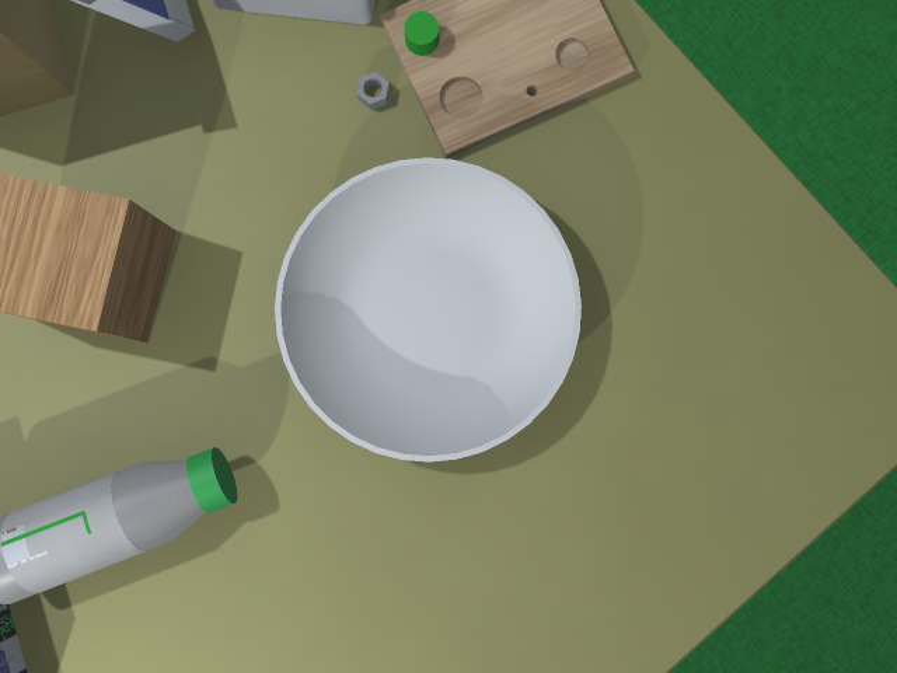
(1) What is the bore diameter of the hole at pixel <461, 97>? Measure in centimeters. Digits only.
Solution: 2.3
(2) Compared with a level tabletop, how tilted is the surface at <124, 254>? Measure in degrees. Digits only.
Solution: 90
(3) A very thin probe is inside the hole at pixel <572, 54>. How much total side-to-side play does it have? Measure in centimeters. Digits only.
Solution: 1.9
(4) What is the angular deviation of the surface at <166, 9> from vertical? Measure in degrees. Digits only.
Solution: 27
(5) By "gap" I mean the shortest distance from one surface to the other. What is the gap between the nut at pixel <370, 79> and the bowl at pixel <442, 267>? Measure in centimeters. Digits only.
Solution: 4.6
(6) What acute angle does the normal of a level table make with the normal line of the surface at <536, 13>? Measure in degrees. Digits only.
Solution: 0
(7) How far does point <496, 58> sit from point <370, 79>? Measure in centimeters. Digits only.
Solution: 7.0
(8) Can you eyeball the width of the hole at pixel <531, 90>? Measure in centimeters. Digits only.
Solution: 0.6
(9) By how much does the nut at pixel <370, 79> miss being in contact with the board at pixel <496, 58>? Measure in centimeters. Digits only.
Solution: 1.2
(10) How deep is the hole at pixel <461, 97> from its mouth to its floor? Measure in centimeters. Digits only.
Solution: 0.4
